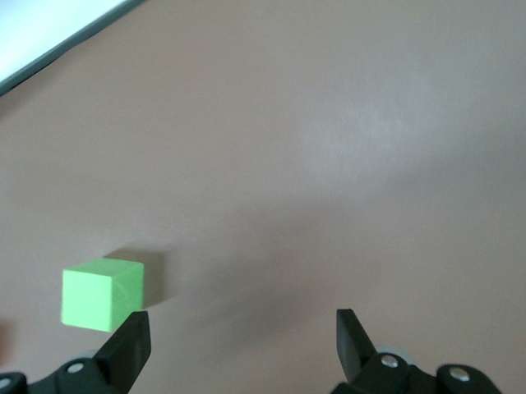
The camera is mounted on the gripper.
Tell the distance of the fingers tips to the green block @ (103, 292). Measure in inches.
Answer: 9.5
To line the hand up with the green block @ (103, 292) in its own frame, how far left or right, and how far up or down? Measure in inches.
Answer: left by 6.3; down by 2.4
